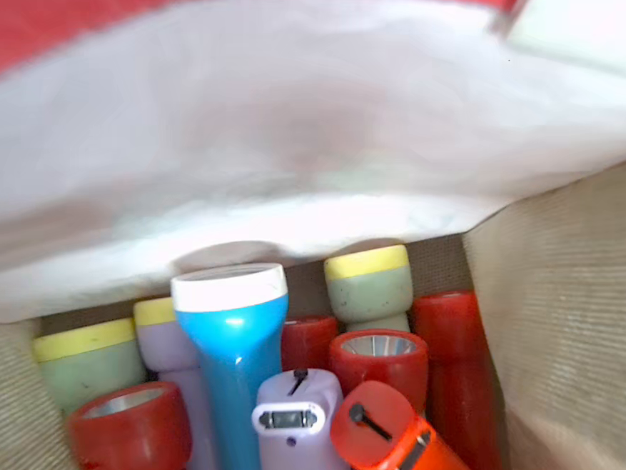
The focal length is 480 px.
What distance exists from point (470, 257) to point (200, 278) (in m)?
0.135

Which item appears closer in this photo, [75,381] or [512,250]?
[512,250]

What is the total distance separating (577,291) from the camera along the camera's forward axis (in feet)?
0.473

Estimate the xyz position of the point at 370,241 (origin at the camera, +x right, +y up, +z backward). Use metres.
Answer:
(0.030, -0.004, -0.237)

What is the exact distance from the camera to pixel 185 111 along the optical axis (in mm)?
83

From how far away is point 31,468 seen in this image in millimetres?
173

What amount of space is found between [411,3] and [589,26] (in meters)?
0.027

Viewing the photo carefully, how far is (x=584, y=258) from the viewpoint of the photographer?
0.144 meters

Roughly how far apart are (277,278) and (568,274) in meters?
0.117

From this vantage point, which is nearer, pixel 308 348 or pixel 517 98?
pixel 517 98

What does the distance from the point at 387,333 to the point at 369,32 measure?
0.164 meters

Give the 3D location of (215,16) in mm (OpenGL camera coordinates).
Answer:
(-12, 25, -67)

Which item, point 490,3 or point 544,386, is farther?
point 544,386

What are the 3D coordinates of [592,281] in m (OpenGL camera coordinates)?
(0.087, -0.013, -0.138)

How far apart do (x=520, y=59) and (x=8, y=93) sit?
0.240 feet

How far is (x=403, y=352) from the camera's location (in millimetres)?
199

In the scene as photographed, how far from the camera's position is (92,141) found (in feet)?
0.277

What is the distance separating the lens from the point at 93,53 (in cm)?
6.9

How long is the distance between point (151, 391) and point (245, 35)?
0.189 meters

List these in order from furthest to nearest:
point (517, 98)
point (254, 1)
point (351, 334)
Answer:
point (351, 334), point (517, 98), point (254, 1)

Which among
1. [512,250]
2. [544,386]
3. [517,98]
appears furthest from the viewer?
[512,250]

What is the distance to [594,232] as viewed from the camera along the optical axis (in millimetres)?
142

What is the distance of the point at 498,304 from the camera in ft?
0.673
